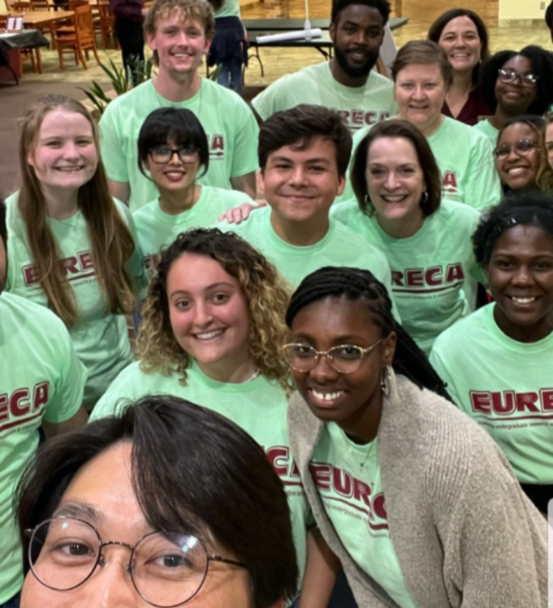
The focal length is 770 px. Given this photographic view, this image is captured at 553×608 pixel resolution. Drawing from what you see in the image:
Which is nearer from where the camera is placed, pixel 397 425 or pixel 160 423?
pixel 160 423

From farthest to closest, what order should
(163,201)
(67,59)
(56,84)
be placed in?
1. (67,59)
2. (56,84)
3. (163,201)

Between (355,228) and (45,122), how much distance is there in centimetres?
114

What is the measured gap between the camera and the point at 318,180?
8.00ft

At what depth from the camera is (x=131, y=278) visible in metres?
2.83

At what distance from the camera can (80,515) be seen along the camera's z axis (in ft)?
3.36

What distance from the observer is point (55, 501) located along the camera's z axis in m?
1.11

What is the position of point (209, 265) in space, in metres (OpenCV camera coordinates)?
(-0.17, -0.10, 2.00)

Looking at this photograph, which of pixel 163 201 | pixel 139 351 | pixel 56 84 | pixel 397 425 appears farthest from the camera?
pixel 56 84

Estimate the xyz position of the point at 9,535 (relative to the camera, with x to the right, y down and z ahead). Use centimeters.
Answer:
(-65, 57, 189)

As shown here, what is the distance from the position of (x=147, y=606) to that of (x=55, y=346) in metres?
1.25

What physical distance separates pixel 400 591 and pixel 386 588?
5cm

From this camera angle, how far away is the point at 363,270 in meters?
1.89

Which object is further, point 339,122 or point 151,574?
point 339,122

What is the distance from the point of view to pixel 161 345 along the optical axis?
6.78 feet

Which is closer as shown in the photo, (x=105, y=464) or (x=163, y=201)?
(x=105, y=464)

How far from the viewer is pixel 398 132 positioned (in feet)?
8.70

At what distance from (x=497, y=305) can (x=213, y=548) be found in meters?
1.46

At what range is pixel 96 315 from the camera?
8.59 feet

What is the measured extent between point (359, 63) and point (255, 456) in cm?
283

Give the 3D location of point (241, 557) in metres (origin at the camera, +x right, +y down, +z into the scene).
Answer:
(-0.05, 0.32, 0.99)

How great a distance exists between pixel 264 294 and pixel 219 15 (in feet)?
21.2

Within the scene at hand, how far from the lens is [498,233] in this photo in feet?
7.23
